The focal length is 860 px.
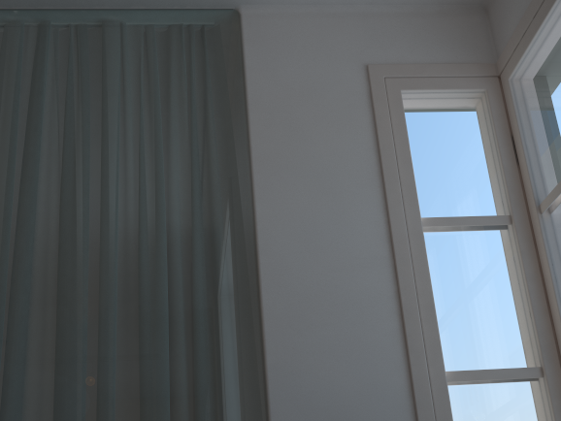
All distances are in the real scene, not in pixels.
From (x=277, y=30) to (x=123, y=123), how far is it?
2.24 feet

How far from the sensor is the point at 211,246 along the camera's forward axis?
2791mm

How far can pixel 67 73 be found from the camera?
3015 millimetres

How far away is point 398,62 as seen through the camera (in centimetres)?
318

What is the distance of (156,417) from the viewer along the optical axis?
254cm

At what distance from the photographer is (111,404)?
2.54 meters

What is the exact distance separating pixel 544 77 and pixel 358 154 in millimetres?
34099

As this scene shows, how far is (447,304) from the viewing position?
30029 mm

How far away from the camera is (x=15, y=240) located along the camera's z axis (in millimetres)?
2731

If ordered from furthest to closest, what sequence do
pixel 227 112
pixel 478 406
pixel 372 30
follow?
pixel 478 406
pixel 372 30
pixel 227 112

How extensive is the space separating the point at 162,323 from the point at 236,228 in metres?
0.40

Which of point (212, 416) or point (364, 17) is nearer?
point (212, 416)

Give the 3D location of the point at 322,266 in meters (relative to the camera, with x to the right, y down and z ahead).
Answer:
(0.14, 0.18, 2.80)

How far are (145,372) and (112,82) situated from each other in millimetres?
1048

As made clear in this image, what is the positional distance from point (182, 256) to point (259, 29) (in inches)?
37.3

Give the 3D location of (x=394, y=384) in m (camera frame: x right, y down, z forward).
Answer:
(0.35, 0.54, 2.66)

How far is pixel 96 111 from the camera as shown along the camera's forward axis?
2962mm

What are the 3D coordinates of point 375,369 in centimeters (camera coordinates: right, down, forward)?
(29, 49, 267)

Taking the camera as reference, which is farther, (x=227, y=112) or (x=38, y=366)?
(x=227, y=112)

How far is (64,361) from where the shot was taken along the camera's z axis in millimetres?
2583

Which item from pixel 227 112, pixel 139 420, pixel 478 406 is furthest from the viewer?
pixel 478 406

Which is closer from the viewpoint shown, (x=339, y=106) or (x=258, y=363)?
(x=258, y=363)

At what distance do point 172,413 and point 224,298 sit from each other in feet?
1.30
